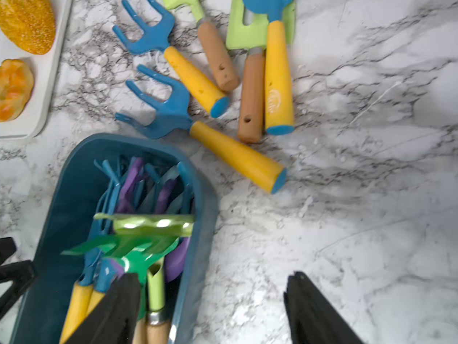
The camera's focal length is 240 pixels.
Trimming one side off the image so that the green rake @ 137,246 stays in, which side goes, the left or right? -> right
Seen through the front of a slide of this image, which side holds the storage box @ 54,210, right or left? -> left
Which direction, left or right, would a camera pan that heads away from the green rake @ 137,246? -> right
